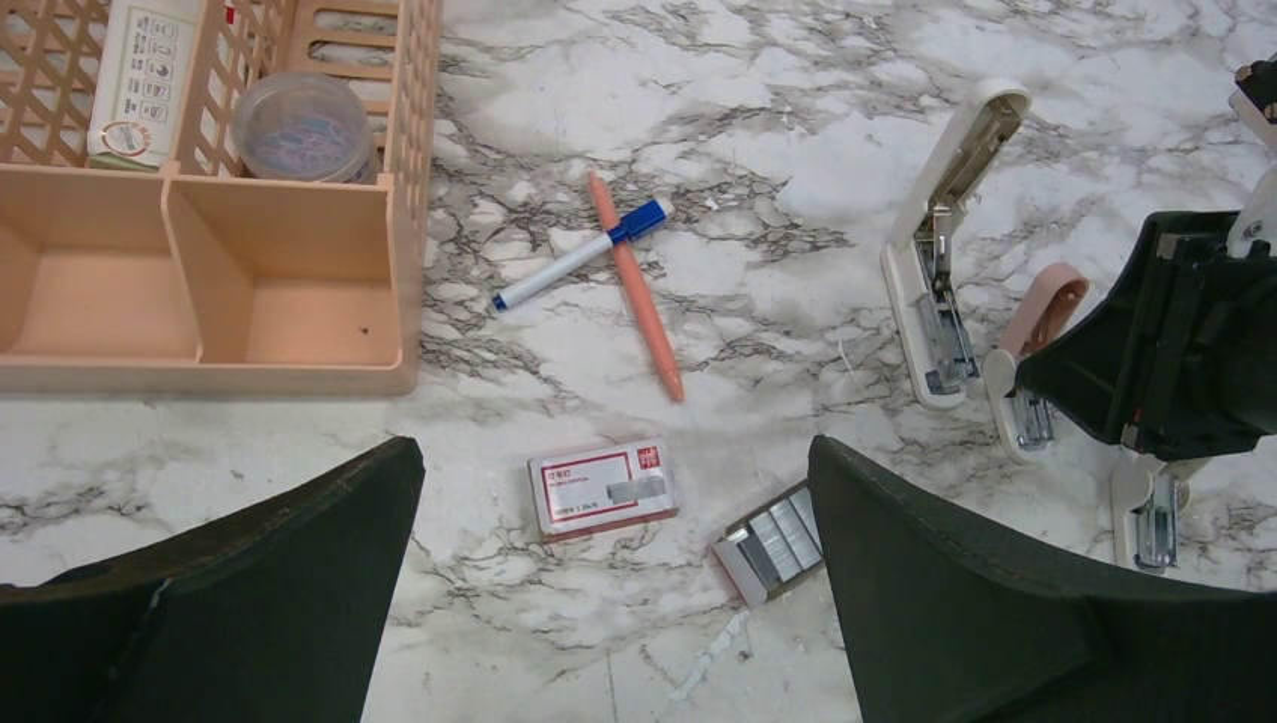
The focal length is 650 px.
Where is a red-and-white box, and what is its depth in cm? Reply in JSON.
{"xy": [600, 488], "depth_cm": 31.3}
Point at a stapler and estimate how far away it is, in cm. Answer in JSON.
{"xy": [991, 113], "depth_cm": 31.1}
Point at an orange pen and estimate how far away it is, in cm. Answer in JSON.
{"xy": [622, 255], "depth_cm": 36.0}
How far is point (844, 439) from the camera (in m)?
0.360
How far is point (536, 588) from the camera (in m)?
0.309
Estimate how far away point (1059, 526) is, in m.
0.366
